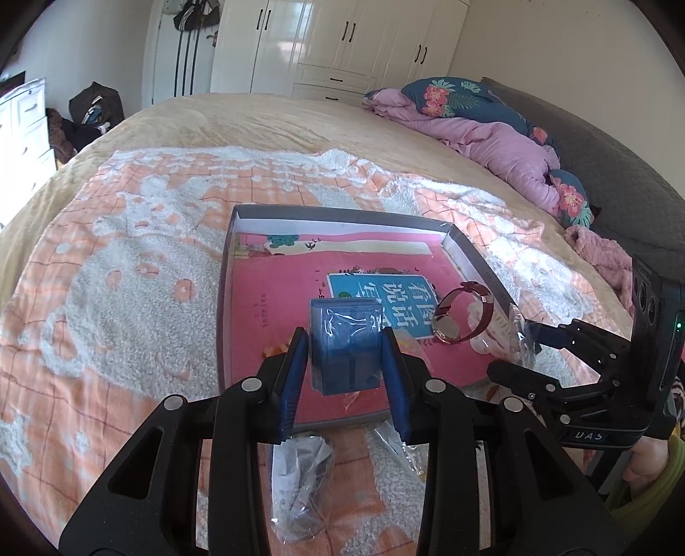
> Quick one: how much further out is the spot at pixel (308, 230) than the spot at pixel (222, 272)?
Approx. 0.111 meters
